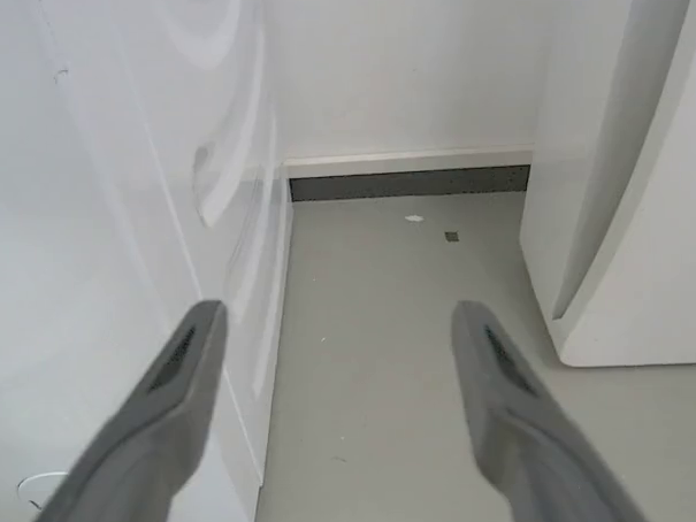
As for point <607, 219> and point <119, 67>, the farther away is point <607, 219>.
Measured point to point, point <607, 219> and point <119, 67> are 40.4 cm apart.
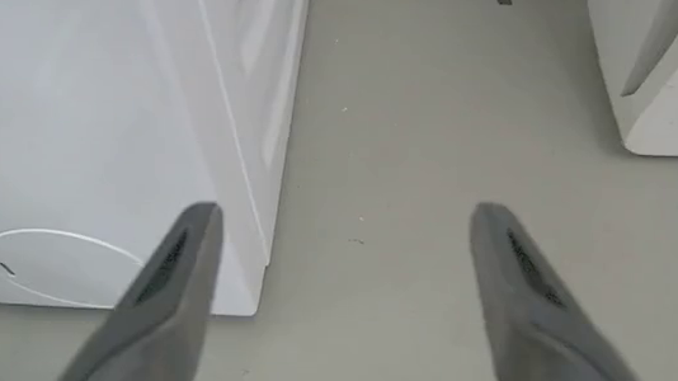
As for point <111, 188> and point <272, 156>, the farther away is point <272, 156>.
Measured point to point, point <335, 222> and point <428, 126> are 13.8 cm apart.
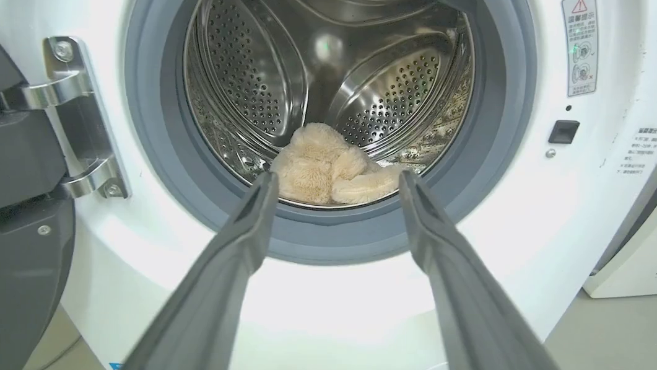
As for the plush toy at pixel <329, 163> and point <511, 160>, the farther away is the plush toy at pixel <329, 163>.
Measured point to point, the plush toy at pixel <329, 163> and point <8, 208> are 31.6 cm apart.
